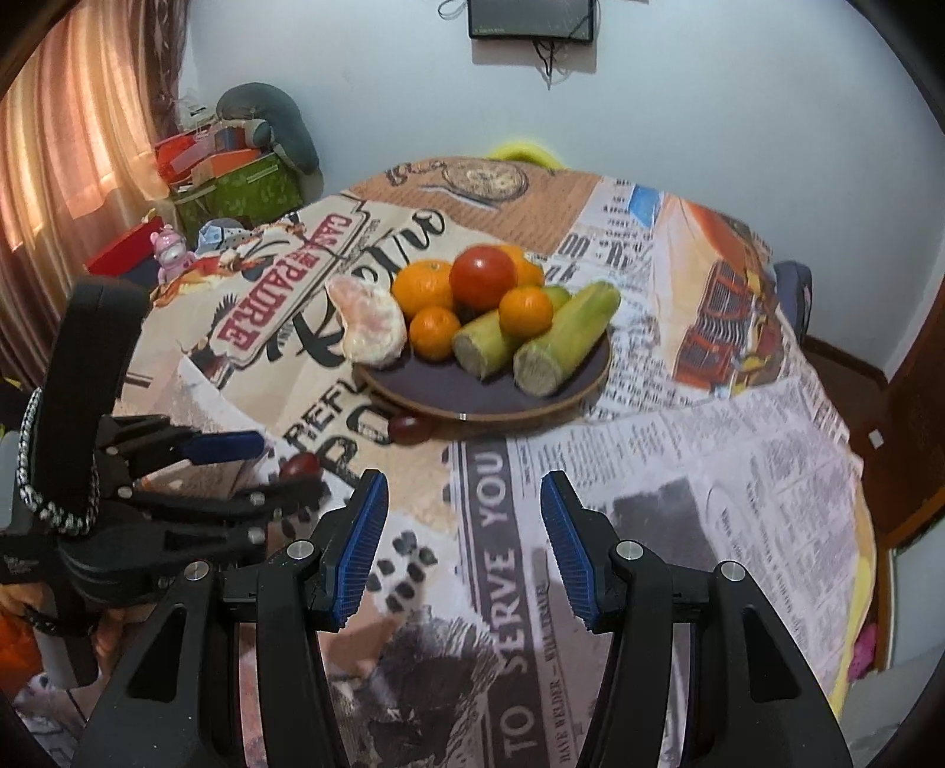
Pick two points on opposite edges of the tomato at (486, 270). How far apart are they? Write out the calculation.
Real size ≈ 4.6 cm
Edges: (459, 301), (504, 252)
Size in the image = sqrt((504 - 459)^2 + (301 - 252)^2) = 67 px
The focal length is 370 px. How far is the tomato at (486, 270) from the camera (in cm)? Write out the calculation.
Distance from the camera = focal length * real size / size in the image = 370 * 4.6 / 67 = 25.4 cm
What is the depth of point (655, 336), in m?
0.268
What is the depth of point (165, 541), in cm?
8.6
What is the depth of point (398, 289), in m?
0.271
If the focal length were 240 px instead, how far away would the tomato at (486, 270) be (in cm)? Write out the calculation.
Distance from the camera = focal length * real size / size in the image = 240 * 4.6 / 67 = 16.5 cm
